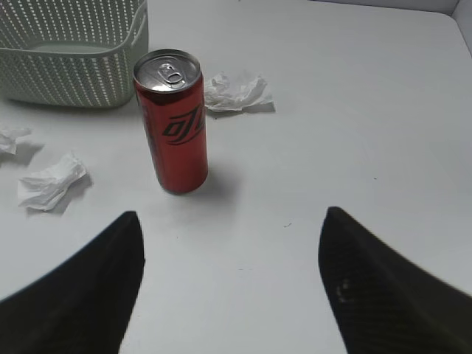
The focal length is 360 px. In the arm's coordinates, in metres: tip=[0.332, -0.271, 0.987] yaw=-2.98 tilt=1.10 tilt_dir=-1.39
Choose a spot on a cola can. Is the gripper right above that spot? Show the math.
Cola can: at (172, 125)
Spot straight below the gripper: below the picture
Error right in the picture ≈ -0.051 m
Error up in the picture ≈ 0.158 m
Picture right, in the arm's axes = (cos(yaw), sin(yaw)) = (cos(-2.98), sin(-2.98)) = (-0.987, -0.161)
Picture up, in the arm's axes = (-sin(yaw), cos(yaw)) = (0.161, -0.987)
Move = error right * picture right + error up * picture up = -0.051 * (-0.987, -0.161) + 0.158 * (0.161, -0.987) = (0.076, -0.148) m
Goal = tip + move = (0.332, -0.271) + (0.076, -0.148) = (0.408, -0.419) m
Length of the move = sqrt(0.076^2 + (-0.148)^2) = 0.166 m
Lined up (within 0.02 m)? 0.166 >= 0.02, so no
